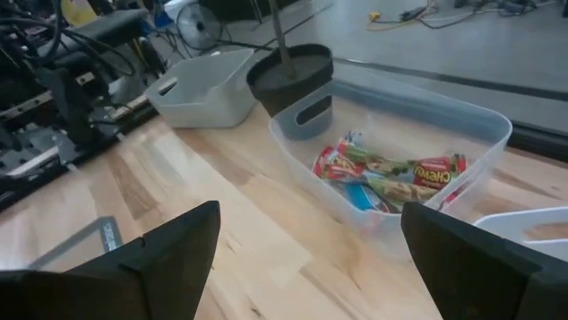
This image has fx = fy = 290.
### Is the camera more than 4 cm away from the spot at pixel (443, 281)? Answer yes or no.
yes

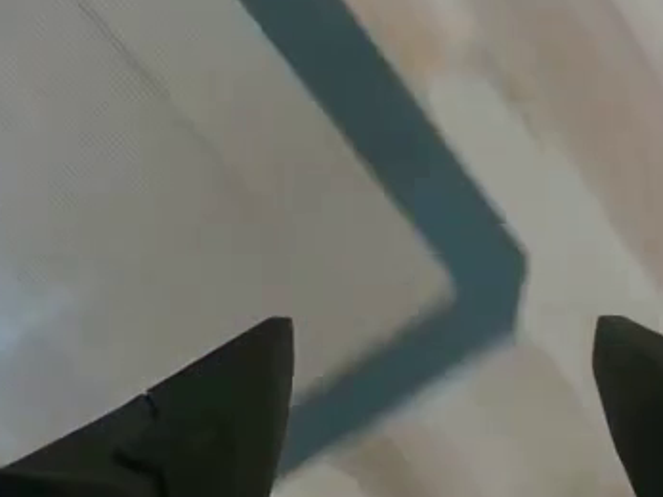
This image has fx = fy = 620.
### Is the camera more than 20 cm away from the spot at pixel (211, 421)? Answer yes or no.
no

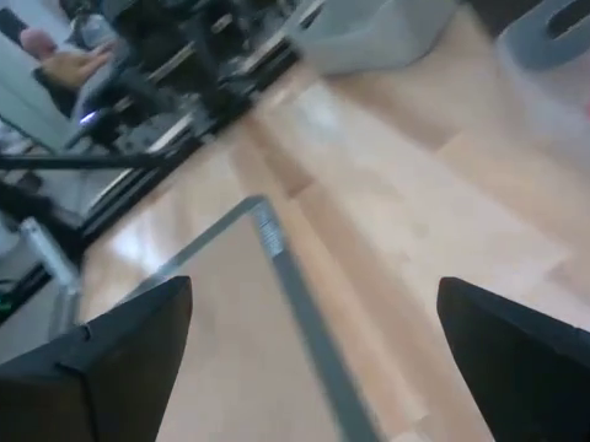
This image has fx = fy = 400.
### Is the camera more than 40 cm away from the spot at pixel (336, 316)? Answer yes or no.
no

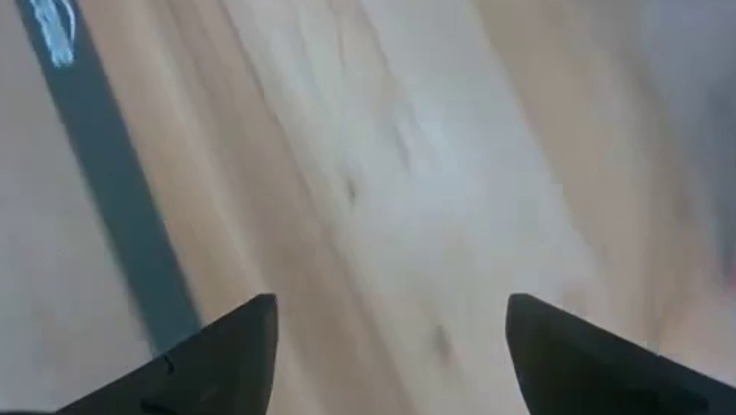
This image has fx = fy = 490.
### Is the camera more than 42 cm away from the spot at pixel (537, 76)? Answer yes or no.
no

